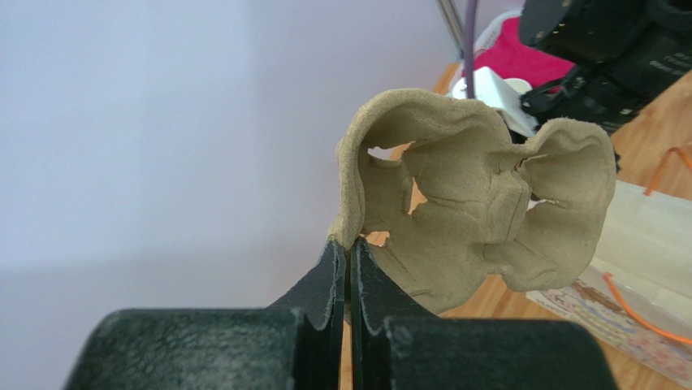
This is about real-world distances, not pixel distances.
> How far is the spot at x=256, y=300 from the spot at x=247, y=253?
12.8 centimetres
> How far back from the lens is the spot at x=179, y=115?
60.2 centimetres
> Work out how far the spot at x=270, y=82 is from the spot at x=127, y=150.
28.2 centimetres
